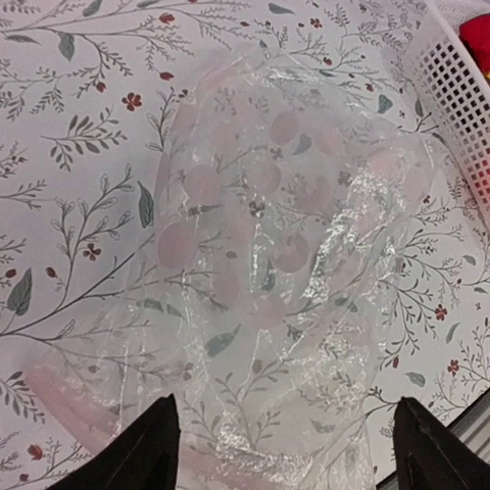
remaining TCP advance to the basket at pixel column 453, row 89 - 32 cm.
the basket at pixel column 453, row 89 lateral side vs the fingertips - Right.
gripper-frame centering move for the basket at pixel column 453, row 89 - Right by 19 cm and up by 10 cm.
